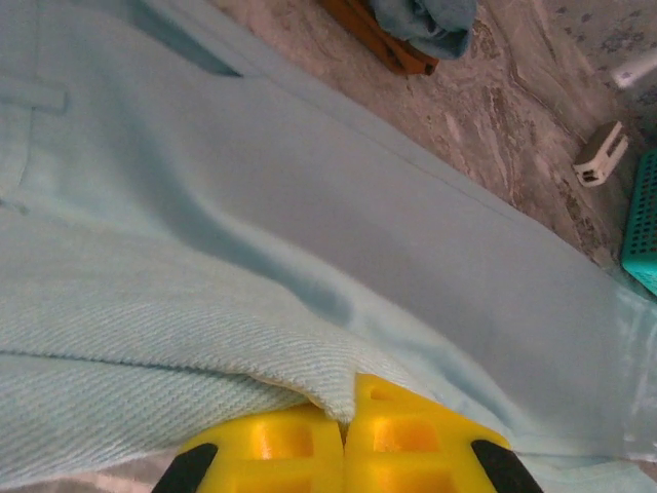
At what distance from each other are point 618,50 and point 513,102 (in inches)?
8.88

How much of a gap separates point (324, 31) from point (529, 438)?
1.575 feet

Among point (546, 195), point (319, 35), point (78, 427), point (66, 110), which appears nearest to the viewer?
point (78, 427)

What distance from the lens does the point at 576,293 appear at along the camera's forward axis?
1.697ft

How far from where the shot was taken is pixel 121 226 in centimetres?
25.5

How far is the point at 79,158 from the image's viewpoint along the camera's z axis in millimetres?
249

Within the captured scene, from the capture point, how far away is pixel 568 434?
496mm

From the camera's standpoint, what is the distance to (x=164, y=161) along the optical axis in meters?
0.275

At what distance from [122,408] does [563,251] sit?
0.546 meters

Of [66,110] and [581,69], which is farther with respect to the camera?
[581,69]

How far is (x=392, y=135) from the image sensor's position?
0.378 metres

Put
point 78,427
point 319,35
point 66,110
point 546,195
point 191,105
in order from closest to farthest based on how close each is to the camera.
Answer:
point 78,427 < point 66,110 < point 191,105 < point 319,35 < point 546,195

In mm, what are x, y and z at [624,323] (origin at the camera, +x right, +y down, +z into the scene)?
(421, 109, 575)

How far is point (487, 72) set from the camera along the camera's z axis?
0.449 m

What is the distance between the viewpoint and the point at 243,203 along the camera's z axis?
303mm

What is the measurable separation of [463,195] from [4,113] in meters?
0.379

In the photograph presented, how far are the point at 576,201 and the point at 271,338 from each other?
563 millimetres

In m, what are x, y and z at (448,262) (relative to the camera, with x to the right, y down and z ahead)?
(0.115, 0.015, 0.406)

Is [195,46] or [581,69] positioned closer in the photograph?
[195,46]

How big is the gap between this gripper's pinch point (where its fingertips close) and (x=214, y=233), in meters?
0.212

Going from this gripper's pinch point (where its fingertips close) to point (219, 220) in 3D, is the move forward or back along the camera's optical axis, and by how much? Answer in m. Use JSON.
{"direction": "forward", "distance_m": 0.192}

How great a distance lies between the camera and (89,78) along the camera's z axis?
25.6 cm

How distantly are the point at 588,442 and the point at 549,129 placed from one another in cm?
40.6

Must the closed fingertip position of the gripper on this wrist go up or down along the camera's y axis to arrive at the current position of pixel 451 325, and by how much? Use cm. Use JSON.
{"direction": "down", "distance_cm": 4.3}

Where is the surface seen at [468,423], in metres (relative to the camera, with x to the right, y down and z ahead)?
(0.023, 0.030, 0.067)

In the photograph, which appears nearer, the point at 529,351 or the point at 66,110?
the point at 66,110

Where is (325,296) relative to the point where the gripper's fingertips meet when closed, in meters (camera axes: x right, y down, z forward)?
(-0.007, 0.003, 0.217)
